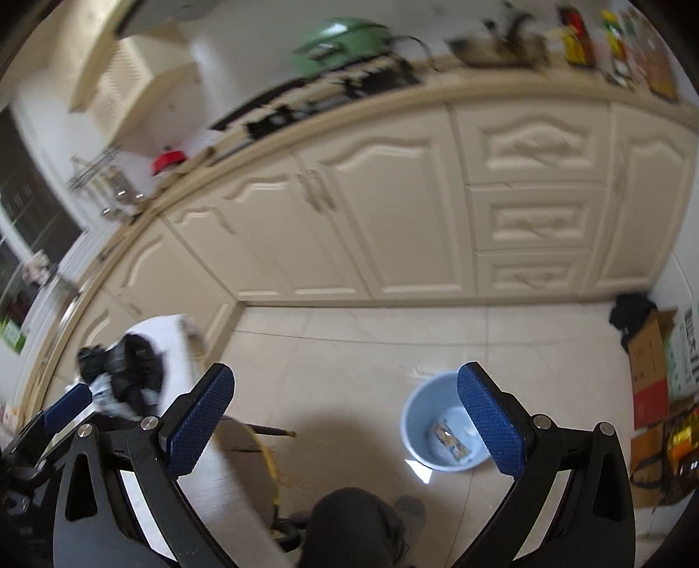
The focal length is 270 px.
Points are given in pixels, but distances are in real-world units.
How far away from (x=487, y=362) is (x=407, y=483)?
440 millimetres

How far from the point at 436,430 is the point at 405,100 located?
78.1 centimetres

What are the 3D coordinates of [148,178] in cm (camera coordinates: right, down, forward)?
(-118.9, -66.2, 123.7)

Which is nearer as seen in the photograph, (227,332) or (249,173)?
(249,173)

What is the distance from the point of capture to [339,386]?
0.893m

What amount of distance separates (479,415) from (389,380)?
801 millimetres

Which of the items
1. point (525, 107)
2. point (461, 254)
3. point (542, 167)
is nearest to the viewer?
point (525, 107)

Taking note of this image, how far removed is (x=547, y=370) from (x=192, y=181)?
1280mm

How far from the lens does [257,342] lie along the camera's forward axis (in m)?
1.181

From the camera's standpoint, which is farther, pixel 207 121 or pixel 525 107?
pixel 207 121

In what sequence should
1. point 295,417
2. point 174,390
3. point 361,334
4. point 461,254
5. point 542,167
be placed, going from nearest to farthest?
1. point 174,390
2. point 542,167
3. point 461,254
4. point 295,417
5. point 361,334

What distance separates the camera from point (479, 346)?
78.1 centimetres

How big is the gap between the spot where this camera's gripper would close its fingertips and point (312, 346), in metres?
0.953

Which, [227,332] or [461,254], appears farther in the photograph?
[227,332]

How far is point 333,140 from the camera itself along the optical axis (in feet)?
1.760

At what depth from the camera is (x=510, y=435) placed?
0.207ft

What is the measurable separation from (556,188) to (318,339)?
957mm

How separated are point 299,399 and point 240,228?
0.641 meters

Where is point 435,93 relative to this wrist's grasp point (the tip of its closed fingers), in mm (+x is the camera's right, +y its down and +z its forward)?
(171, -397, 259)

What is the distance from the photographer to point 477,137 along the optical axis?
0.432 meters

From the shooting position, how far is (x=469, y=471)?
0.549 meters

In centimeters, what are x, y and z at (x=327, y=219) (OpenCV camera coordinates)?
(-4.4, -18.7, 73.8)

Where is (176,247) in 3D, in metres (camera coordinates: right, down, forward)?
(-0.721, -0.168, 1.004)

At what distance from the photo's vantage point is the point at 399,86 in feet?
1.566

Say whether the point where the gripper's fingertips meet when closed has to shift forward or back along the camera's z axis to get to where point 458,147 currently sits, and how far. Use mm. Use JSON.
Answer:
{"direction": "forward", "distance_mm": 337}

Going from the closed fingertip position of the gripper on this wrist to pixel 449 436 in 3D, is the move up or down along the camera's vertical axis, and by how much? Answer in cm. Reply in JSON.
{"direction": "down", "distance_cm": 35.9}

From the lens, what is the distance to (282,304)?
1.241m
